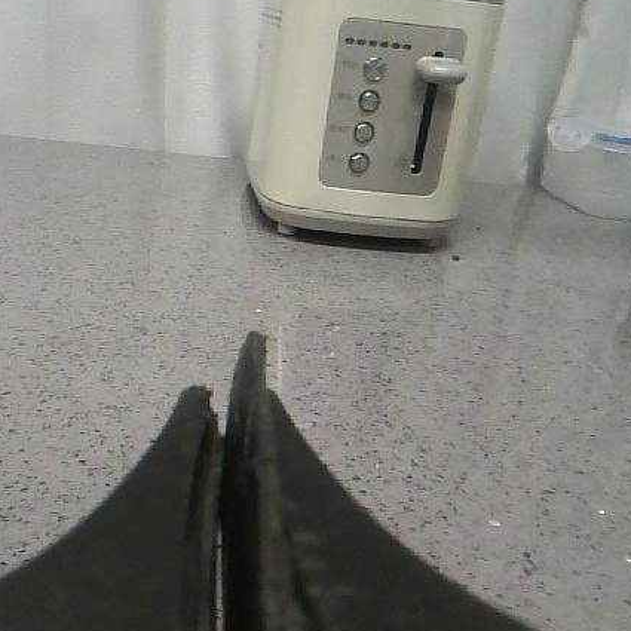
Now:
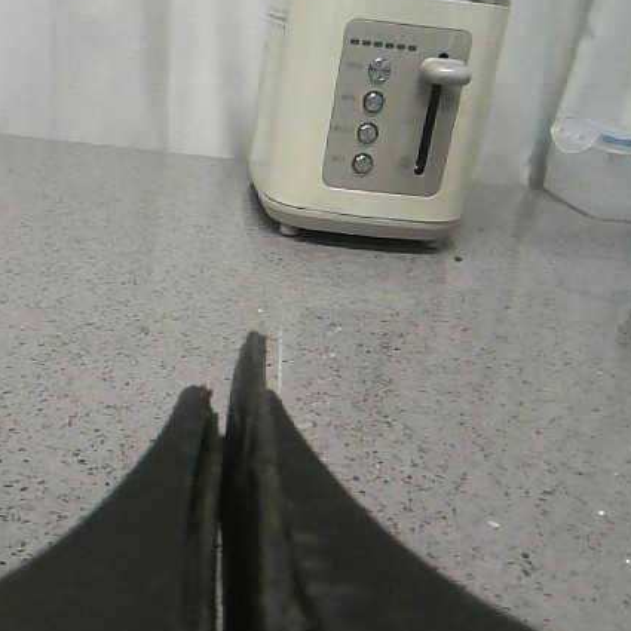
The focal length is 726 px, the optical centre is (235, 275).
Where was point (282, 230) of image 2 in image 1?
[280, 230]
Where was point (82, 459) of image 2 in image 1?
[82, 460]
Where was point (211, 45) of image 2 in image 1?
[208, 45]
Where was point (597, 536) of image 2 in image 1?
[598, 536]
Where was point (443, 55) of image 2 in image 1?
[438, 54]
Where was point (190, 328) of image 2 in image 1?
[189, 328]
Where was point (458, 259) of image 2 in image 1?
[455, 258]
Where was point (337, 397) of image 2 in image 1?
[337, 396]
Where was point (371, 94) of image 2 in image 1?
[367, 93]
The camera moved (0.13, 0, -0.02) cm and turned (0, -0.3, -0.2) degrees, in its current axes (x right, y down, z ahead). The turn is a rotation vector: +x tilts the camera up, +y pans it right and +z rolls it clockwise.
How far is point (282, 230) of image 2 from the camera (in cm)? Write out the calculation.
Same point in image 1: (280, 230)
Lens distortion: small
Without the rotation = (280, 230) rotated by (0, 0.3, 0.2) degrees = (284, 230)
Disparity in x = 284 - 282 = 2 px, too small to triangulate
Depth by eye ≈ 53.2 cm
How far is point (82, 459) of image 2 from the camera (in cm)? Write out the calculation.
Same point in image 1: (82, 460)
Lens distortion: small
Without the rotation = (82, 460) rotated by (0, 0.3, 0.2) degrees = (85, 459)
Disparity in x = 85 - 82 = 3 px, too small to triangulate
Depth by eye ≈ 26.2 cm
